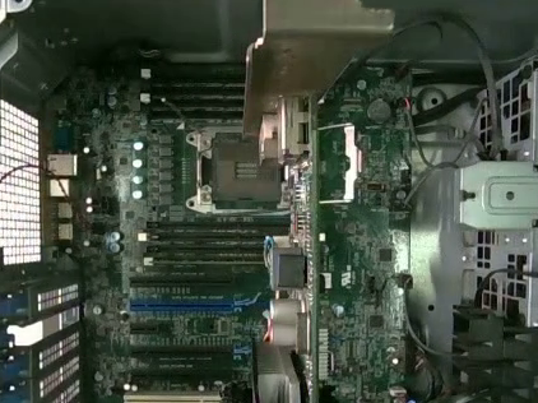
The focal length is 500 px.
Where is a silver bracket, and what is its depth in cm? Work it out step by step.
Location: (502, 194)
Edges: (519, 162), (519, 228)
Apparent size = 228 - 162 = 66 px
Real size ≈ 4.8 cm
Depth = focal length * real size / apparent size = 500 * 4.8 / 66 = 36.4 cm
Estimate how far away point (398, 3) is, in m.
0.307
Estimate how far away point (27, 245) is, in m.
0.372
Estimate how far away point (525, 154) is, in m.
0.367
